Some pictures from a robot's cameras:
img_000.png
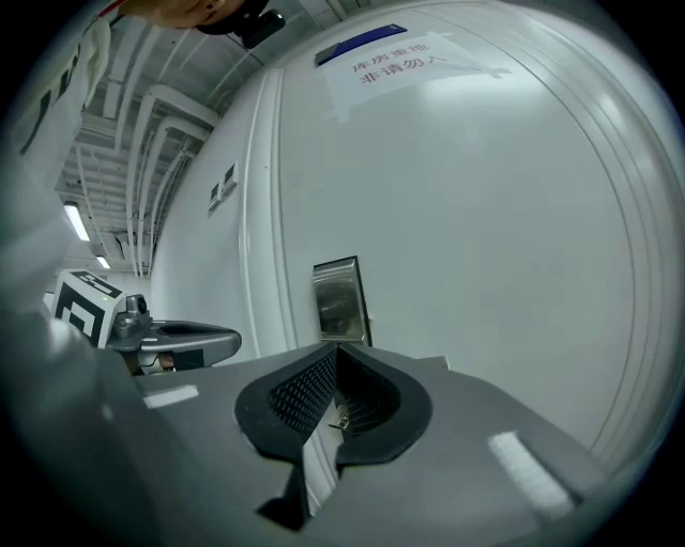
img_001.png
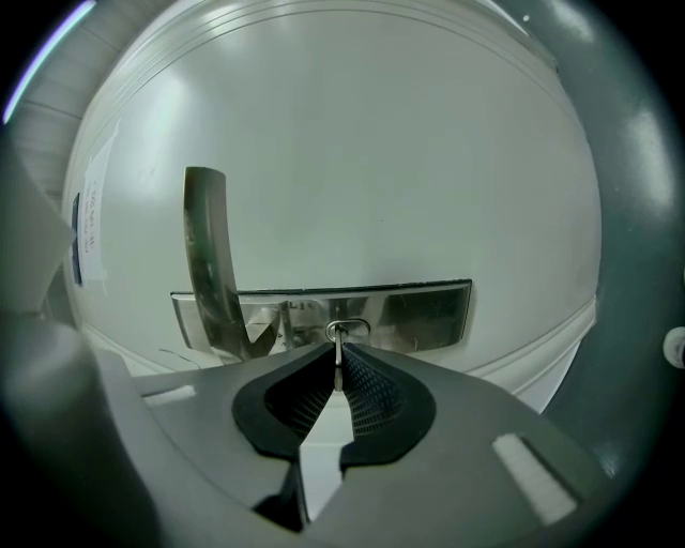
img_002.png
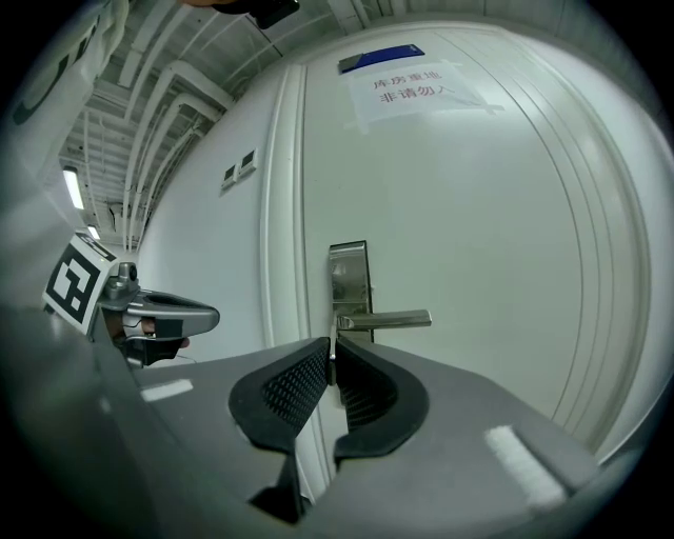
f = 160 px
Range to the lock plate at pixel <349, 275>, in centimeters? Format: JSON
{"estimate_cm": 26.8}
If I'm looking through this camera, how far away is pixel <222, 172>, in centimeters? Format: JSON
{"estimate_cm": 50.8}
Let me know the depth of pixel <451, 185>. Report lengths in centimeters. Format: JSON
{"estimate_cm": 21.3}
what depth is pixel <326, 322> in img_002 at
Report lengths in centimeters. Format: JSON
{"estimate_cm": 29.1}
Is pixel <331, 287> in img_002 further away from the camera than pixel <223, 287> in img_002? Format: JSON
{"estimate": false}
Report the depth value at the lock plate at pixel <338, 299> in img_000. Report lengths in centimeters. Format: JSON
{"estimate_cm": 20.4}
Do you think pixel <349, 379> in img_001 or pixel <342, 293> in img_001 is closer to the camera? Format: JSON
{"estimate": "pixel <349, 379> in img_001"}
